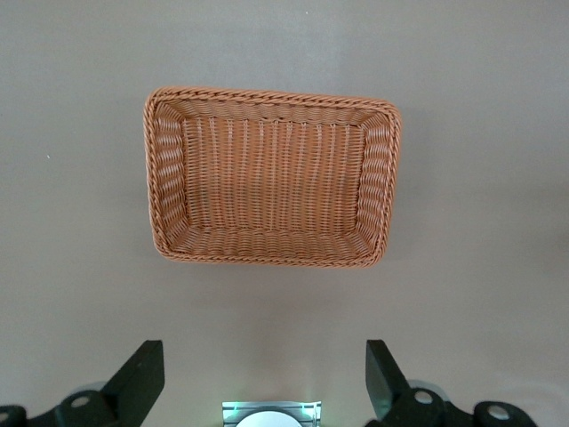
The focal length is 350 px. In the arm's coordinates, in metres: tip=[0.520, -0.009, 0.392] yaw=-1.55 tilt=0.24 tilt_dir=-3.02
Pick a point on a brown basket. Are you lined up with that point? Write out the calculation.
Brown basket: at (263, 177)
Spot straight below the gripper: (273, 176)
Error right in the picture ≈ -0.016 m
Error up in the picture ≈ -0.002 m
Picture right, in the arm's axes = (cos(yaw), sin(yaw)) = (cos(-1.55), sin(-1.55)) = (0.021, -1.000)
Picture up, in the arm's axes = (-sin(yaw), cos(yaw)) = (1.000, 0.021)
Move = error right × picture right + error up × picture up = -0.016 × (0.021, -1.000) + (-0.002) × (1.000, 0.021) = (-0.002, 0.016) m
Goal = tip + move = (0.520, -0.009) + (-0.002, 0.016) = (0.518, 0.007) m
Length of the move = √((-0.002)² + 0.016²) = 0.016 m
Lined up (within 0.02 m)? 0.016 < 0.02, so yes
